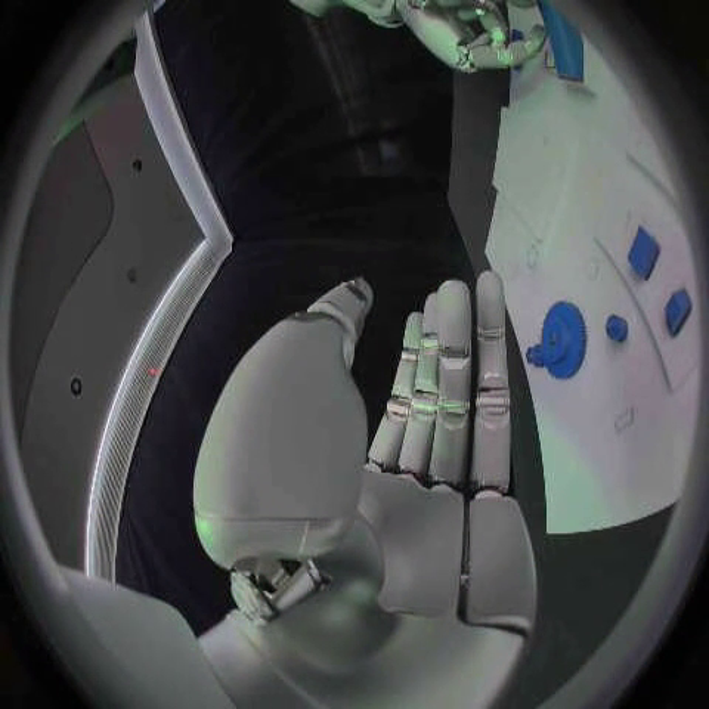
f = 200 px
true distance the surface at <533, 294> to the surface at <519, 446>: 17.1 cm.
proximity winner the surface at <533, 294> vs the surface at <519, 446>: The surface at <533, 294>.
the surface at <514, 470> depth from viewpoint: 22.2 cm.
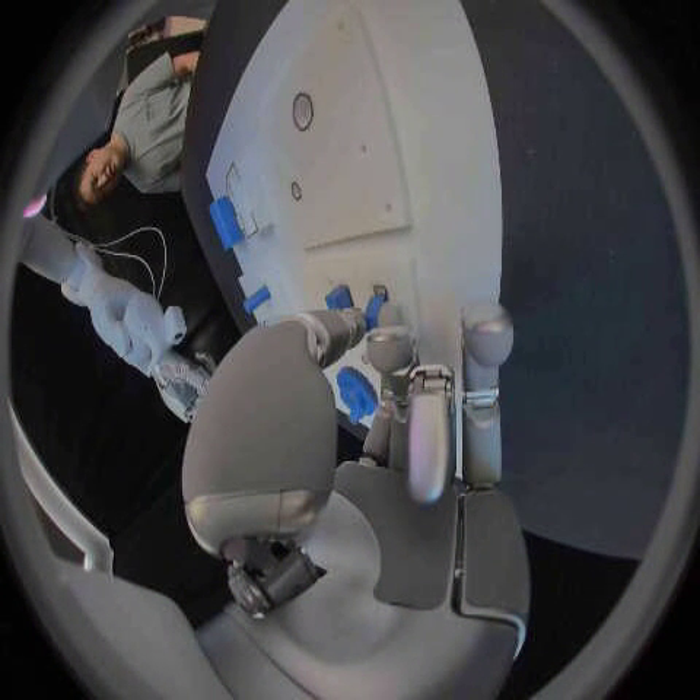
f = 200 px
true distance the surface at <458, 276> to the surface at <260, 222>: 19.4 cm.
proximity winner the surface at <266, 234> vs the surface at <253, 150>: The surface at <253, 150>.
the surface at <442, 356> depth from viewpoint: 14.1 cm.
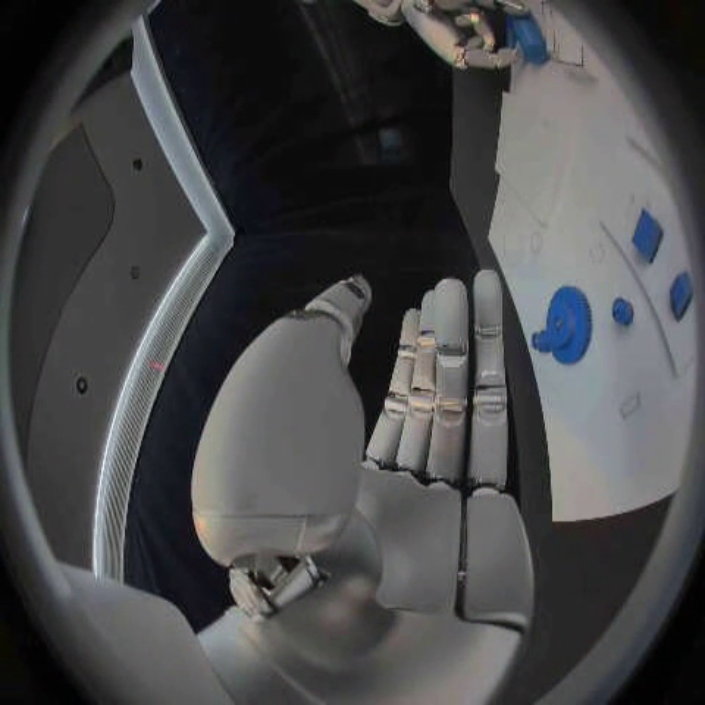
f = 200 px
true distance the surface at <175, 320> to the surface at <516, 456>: 184.4 cm.
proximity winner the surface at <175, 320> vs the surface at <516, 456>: The surface at <516, 456>.
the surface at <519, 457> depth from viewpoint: 22.0 cm.
